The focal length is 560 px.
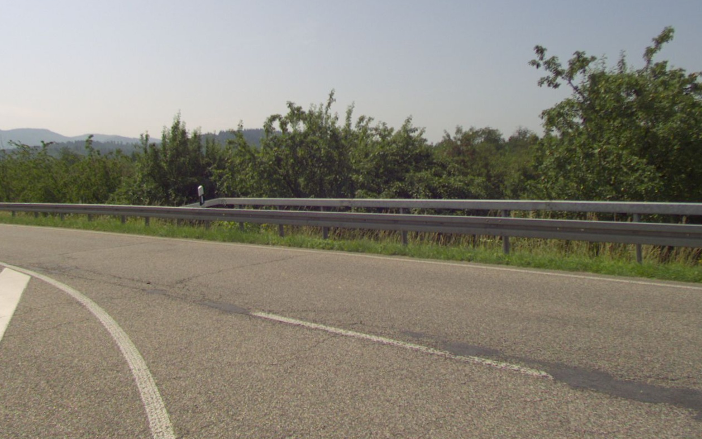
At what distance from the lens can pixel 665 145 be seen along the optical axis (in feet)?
44.1

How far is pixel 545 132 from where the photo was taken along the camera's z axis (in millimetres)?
14158

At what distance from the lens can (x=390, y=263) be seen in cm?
956

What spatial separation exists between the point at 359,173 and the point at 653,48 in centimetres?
840

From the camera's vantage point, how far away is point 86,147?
29.3 meters

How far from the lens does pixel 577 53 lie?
12601mm

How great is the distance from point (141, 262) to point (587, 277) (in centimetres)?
766

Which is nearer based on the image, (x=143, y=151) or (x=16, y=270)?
(x=16, y=270)

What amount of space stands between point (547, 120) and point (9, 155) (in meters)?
35.3

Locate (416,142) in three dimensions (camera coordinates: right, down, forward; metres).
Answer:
(2.31, -2.68, 19.88)

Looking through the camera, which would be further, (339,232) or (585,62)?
(585,62)

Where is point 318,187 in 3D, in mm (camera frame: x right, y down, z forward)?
(-1157, -1081, 19633)

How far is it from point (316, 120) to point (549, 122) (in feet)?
25.6

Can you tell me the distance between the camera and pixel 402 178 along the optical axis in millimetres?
18102

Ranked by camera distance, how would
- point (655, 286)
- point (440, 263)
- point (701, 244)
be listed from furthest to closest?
1. point (440, 263)
2. point (701, 244)
3. point (655, 286)

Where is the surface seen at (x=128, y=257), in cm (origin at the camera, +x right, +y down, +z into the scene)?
(-476, 79, 1169)

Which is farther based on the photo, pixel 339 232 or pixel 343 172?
pixel 343 172

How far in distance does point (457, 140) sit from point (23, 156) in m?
29.2

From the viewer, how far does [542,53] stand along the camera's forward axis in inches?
518

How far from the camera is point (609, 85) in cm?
1246

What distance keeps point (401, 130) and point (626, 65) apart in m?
7.29

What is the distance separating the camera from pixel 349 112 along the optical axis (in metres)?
19.9

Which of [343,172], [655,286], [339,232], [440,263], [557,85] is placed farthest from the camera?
[343,172]
